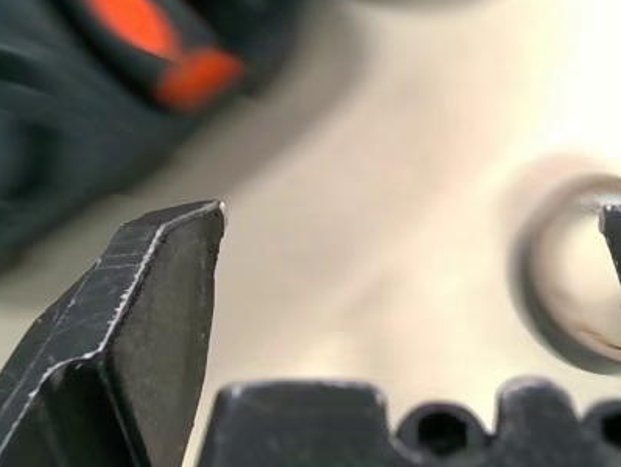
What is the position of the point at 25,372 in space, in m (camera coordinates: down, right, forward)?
(0.013, -0.026, 0.060)

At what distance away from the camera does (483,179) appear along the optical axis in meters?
0.178

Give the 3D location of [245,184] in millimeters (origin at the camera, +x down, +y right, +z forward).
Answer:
(-14, -18, 176)

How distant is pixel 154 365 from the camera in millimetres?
72

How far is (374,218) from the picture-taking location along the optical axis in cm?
17.5

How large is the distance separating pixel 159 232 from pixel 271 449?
0.119 feet

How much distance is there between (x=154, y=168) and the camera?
0.544 ft

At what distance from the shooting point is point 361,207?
0.175 meters

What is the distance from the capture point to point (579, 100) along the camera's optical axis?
180 millimetres

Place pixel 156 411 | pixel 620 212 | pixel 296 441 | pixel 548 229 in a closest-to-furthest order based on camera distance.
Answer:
pixel 296 441 → pixel 156 411 → pixel 620 212 → pixel 548 229

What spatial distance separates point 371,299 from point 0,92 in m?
0.111

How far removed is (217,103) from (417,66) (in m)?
0.063

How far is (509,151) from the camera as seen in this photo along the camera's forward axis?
0.586 ft

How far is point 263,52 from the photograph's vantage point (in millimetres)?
167

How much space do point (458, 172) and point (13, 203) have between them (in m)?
0.117

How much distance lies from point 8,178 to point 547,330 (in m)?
0.144

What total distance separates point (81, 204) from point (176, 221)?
79 mm

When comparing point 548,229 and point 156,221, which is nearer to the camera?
point 156,221

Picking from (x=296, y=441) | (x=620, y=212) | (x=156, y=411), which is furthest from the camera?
(x=620, y=212)

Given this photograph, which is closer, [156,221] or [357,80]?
[156,221]

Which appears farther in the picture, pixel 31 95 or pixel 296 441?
pixel 31 95

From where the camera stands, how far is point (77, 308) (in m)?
0.066

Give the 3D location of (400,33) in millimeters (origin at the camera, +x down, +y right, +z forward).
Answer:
(-62, 28, 188)
